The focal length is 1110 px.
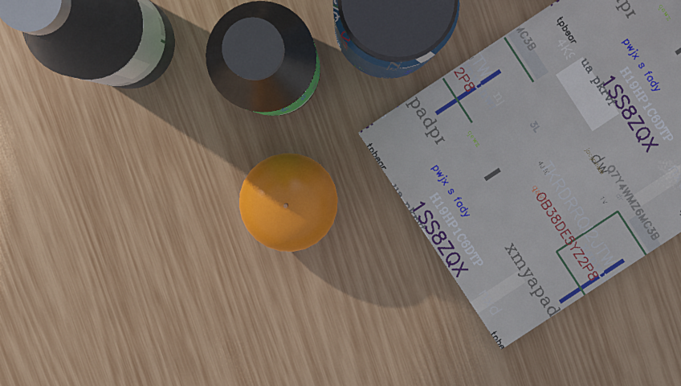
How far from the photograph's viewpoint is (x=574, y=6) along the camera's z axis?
70.8cm

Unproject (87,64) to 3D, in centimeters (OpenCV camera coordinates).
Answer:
(-12.9, -6.6, 57.1)

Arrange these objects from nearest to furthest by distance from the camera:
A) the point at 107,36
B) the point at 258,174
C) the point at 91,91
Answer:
the point at 107,36
the point at 258,174
the point at 91,91

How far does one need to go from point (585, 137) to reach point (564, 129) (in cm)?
1.4

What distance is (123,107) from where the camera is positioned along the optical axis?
2.369ft

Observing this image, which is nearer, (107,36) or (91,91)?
(107,36)

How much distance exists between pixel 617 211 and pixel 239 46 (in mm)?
296

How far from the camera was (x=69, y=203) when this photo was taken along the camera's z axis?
2.379 ft

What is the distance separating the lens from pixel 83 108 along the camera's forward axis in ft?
2.369

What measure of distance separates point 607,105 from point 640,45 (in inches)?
1.71

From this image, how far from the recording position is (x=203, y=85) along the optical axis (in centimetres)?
72.1

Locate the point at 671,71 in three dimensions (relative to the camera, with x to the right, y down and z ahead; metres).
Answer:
(0.211, -0.077, 0.710)

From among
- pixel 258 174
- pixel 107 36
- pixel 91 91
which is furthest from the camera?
pixel 91 91

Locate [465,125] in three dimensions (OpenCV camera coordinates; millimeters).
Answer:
(80, -43, 712)

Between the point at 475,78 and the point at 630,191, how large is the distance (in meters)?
0.123

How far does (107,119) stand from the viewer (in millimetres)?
722

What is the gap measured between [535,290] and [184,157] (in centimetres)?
24.3

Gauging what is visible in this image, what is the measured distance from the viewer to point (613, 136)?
28.04 inches

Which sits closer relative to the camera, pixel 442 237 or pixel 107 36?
pixel 107 36

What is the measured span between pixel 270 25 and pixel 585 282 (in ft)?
0.964

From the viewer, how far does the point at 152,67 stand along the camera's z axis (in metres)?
0.674

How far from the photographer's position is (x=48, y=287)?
0.728 meters
